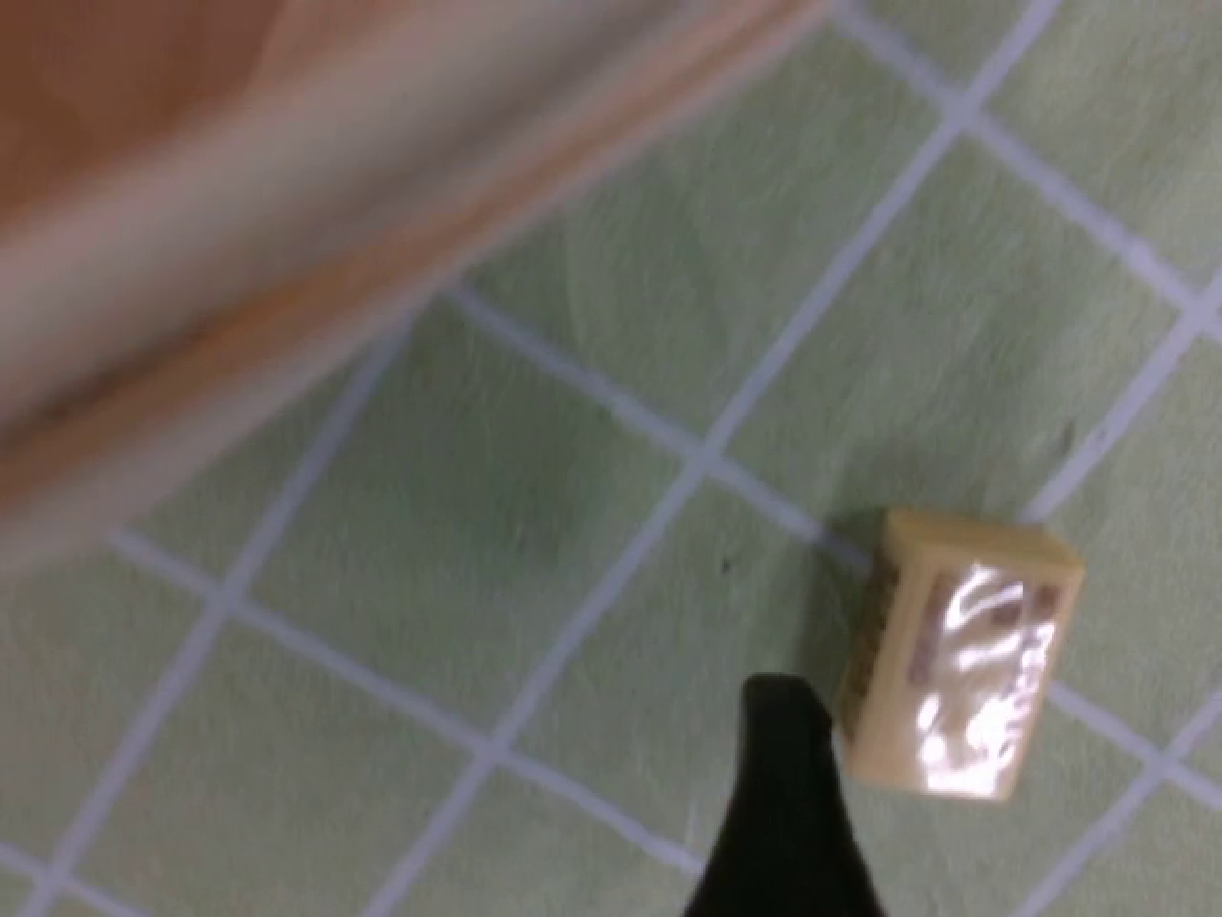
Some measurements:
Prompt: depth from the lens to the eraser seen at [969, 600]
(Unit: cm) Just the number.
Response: 14.0

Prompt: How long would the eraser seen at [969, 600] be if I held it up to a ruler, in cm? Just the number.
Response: 3.5

